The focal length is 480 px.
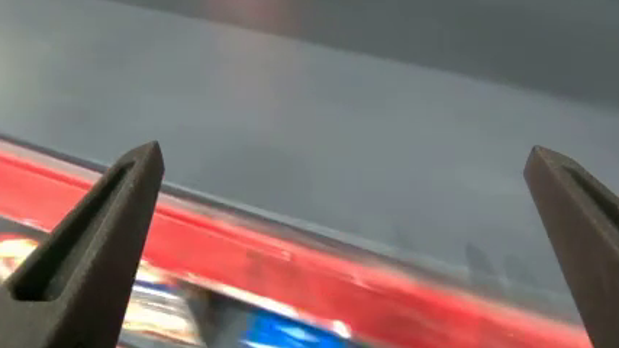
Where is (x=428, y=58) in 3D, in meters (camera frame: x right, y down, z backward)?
(0.077, -0.075, -0.306)

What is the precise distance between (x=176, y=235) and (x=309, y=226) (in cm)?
6.8

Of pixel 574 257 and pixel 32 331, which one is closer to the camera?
pixel 32 331

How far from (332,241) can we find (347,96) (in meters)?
0.100

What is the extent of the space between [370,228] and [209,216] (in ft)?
0.252

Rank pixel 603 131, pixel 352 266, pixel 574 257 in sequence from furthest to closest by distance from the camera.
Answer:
pixel 603 131 → pixel 352 266 → pixel 574 257

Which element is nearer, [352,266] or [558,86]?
[352,266]

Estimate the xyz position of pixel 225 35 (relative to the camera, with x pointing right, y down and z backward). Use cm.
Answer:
(-5.6, -9.2, -31.5)

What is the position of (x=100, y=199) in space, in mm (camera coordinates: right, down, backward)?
(-43, 5, -98)

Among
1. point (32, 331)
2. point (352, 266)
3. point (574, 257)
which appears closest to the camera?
point (32, 331)

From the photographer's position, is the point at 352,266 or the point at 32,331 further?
the point at 352,266

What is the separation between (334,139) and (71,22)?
0.667ft

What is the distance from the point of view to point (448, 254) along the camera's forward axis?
0.214 metres

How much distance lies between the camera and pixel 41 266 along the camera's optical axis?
82 millimetres

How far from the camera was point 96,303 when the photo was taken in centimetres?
8.4

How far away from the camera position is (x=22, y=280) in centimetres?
7.8

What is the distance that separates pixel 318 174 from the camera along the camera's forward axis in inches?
9.56

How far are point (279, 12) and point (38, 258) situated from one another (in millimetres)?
283

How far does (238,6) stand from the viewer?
33.7 cm

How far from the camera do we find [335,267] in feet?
0.703

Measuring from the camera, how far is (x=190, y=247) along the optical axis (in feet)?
0.777

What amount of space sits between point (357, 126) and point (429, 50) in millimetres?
89

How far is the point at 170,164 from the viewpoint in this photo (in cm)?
24.5
